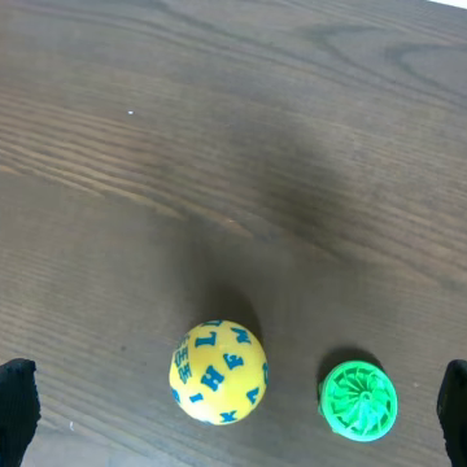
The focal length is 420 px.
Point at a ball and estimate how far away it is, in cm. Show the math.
Position in the image: (219, 361)
Endpoints: (197, 417), (242, 327)
Apparent size = √((242 - 197)² + (417 - 327)²) = 101 px
Real size ≈ 6.2 cm
Depth = focal length · real size / apparent size = 420 · 6.2 / 101 = 25.8 cm
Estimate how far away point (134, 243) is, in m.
0.35
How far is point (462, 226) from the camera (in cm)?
37.1
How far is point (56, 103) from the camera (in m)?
0.41
